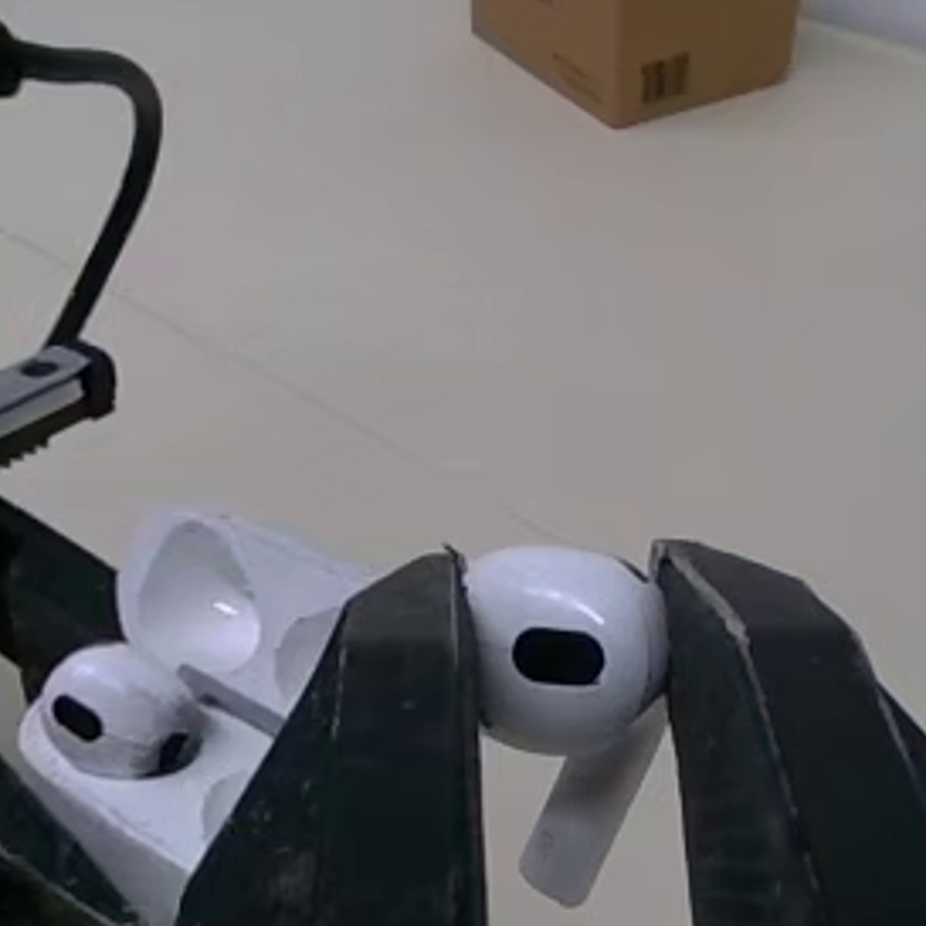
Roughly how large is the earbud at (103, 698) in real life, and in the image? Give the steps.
True size ~ 1.7 cm
Edge pixels: (65, 660), (173, 768)
Apparent size = sqrt((173 - 65)**2 + (768 - 660)**2) = 153 px
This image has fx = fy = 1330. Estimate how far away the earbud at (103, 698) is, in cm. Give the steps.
Depth = focal length * true size / apparent size = 1330 * 1.7 / 153 = 14.8 cm
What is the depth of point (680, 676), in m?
0.093
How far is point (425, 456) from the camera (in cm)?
45.7
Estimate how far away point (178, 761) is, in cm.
14.0
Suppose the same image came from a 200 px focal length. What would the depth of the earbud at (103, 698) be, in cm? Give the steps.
Depth = focal length * true size / apparent size = 200 * 1.7 / 153 = 2.2 cm
